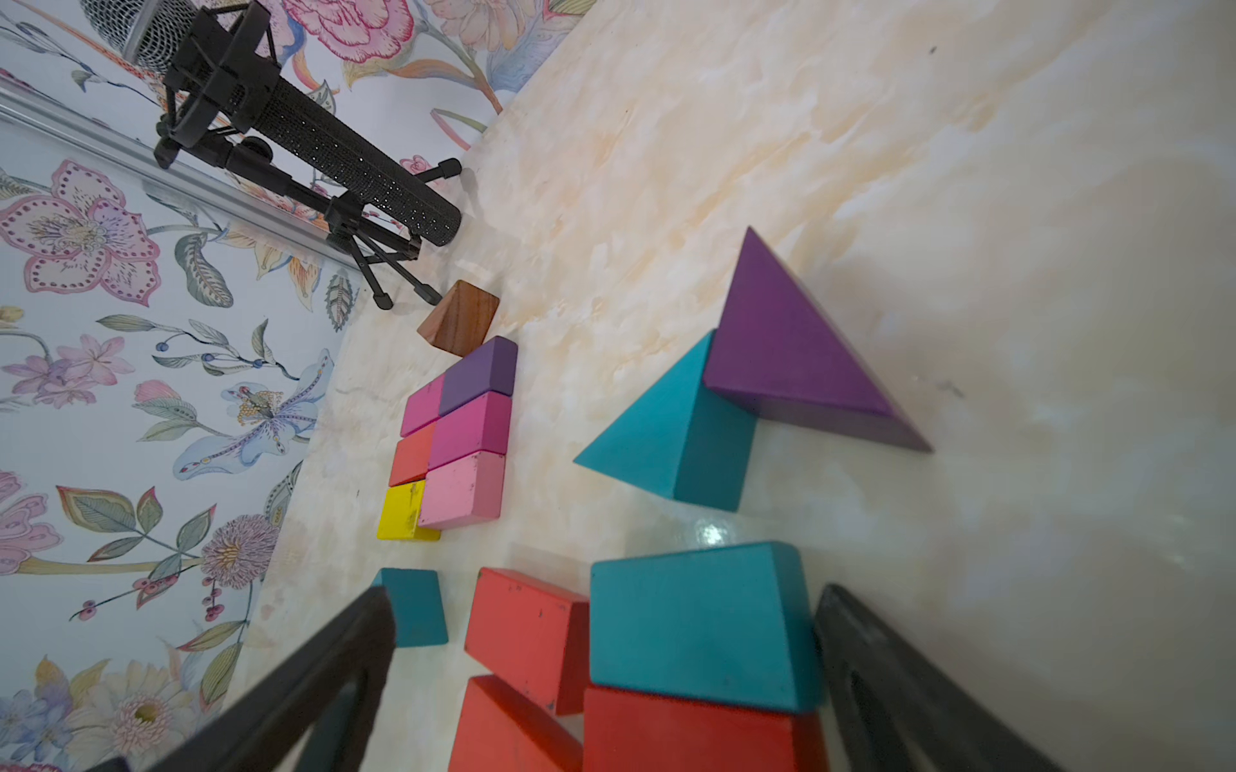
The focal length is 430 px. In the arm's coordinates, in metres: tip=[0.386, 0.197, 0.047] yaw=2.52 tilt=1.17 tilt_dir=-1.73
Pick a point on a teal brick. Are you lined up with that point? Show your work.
Teal brick: at (702, 620)
Going straight down, the gripper lands at: (671, 618)
Offset right in the image ≈ 0.009 m
Offset up in the image ≈ 0.000 m
Image right, in the arm's axes = (cos(yaw), sin(yaw)) = (cos(2.52), sin(2.52)) = (-0.813, 0.582)
Image up, in the arm's axes = (-sin(yaw), cos(yaw)) = (-0.582, -0.813)
Move = offset right × image right + offset up × image up = 0.009 × (-0.813, 0.582) + 0.000 × (-0.582, -0.813) = (-0.007, 0.005) m
Target = tip + move = (0.386, 0.197) + (-0.007, 0.005) = (0.379, 0.202) m
Length of the move = √((-0.007)² + 0.005²) = 0.009 m
Lined up (within 0.02 m)? 0.009 < 0.02, so yes
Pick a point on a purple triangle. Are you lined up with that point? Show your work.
Purple triangle: at (783, 368)
Going straight down, the gripper lands at: (671, 618)
Offset right in the image ≈ 0.045 m
Offset up in the image ≈ 0.044 m
Image right, in the arm's axes = (cos(yaw), sin(yaw)) = (cos(2.52), sin(2.52)) = (-0.813, 0.582)
Image up, in the arm's axes = (-sin(yaw), cos(yaw)) = (-0.582, -0.813)
Move = offset right × image right + offset up × image up = 0.045 × (-0.813, 0.582) + 0.044 × (-0.582, -0.813) = (-0.062, -0.010) m
Target = tip + move = (0.386, 0.197) + (-0.062, -0.010) = (0.324, 0.187) m
Length of the move = √((-0.062)² + (-0.010)²) = 0.063 m
Lined up (within 0.02 m)? 0.063 ≥ 0.02, so no
